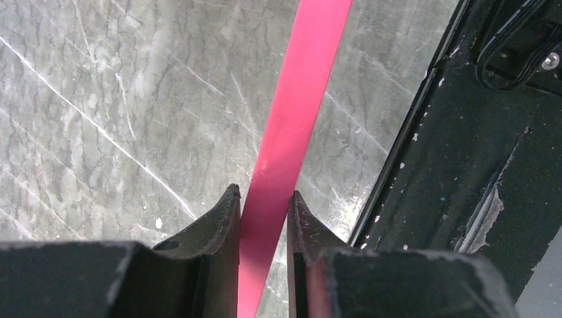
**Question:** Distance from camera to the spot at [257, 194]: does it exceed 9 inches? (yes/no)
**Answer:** no

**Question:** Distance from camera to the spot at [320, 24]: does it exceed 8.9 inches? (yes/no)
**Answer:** no

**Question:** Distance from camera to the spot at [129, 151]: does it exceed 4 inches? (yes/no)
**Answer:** yes

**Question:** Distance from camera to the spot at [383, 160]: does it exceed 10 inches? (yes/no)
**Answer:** no

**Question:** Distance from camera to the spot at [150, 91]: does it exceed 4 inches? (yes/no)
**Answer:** yes

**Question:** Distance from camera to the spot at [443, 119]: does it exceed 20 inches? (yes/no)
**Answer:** no

